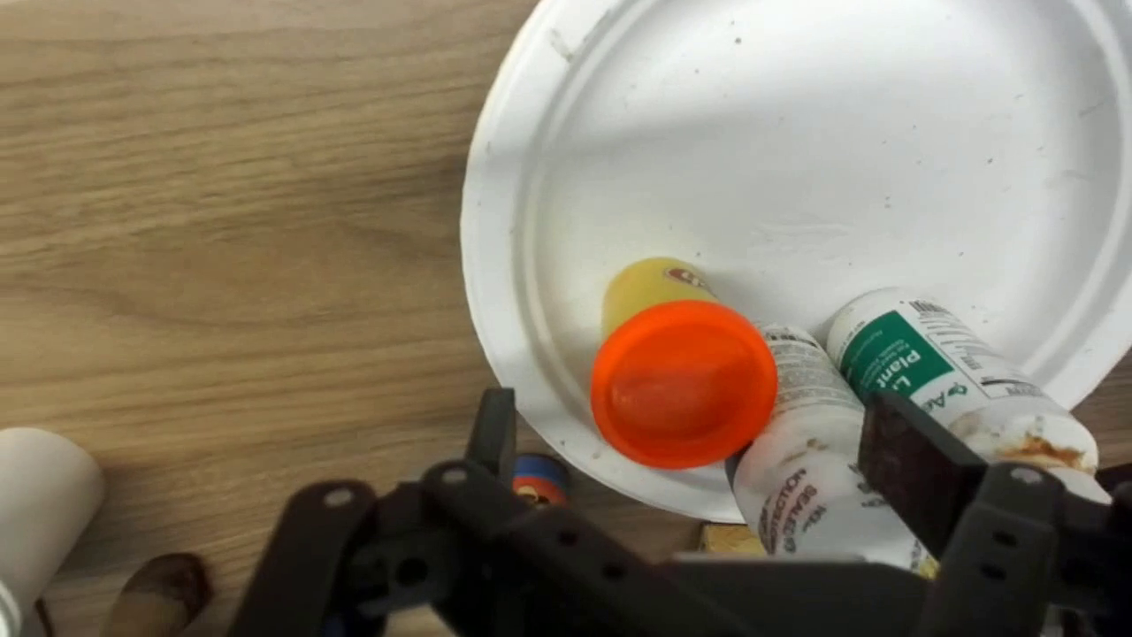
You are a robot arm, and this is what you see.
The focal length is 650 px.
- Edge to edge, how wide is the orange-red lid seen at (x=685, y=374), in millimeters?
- Roughly 49 mm.
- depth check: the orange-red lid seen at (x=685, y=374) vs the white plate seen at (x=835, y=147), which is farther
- That's the white plate.
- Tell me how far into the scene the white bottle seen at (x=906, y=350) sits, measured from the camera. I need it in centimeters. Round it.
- The depth is 19 cm.
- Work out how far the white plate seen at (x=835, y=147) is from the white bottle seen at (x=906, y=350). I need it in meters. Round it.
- About 0.06 m apart.
